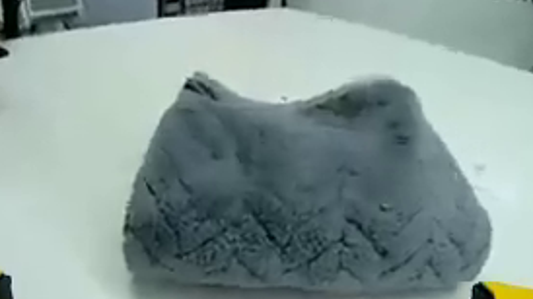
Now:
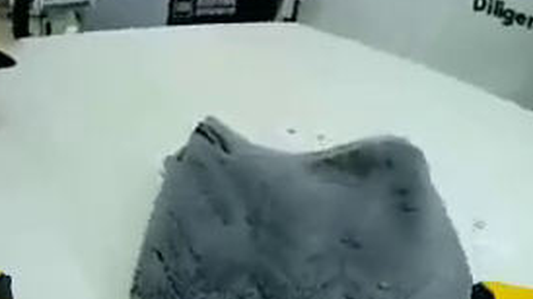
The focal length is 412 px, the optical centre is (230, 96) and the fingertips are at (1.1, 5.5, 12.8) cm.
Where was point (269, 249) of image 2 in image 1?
[263, 182]
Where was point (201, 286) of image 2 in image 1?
[193, 215]
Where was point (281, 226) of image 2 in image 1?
[273, 162]
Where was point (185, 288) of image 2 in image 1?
[178, 219]
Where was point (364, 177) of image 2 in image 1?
[357, 116]
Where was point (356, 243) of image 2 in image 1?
[353, 171]
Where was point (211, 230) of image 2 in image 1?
[201, 166]
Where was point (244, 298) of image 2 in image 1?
[239, 225]
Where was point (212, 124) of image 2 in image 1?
[200, 79]
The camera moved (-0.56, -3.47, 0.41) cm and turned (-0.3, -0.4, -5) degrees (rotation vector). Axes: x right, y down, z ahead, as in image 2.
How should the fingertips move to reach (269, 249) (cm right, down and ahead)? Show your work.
Same point in image 1: (263, 182)
Lens distortion: too large to triangulate
Estimated depth ≈ 19.1 cm
Right of the camera ≈ 1.9 cm
Down from the camera ≈ 7.5 cm
From the fingertips = (right, down, depth) − fingertips = (1.9, 7.5, 19.1) − (1.1, 5.5, 12.8) = (0.8, 2.0, 6.3) cm
Between the fingers? no
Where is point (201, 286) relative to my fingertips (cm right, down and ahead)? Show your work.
Same point in image 1: (193, 215)
Lens distortion: too large to triangulate
Estimated depth ≈ 16.8 cm
Right of the camera ≈ -1.3 cm
Down from the camera ≈ 8.4 cm
From the fingertips = (right, down, depth) − fingertips = (-1.3, 8.4, 16.8) − (1.1, 5.5, 12.8) = (-2.4, 2.9, 4.0) cm
Between the fingers? no
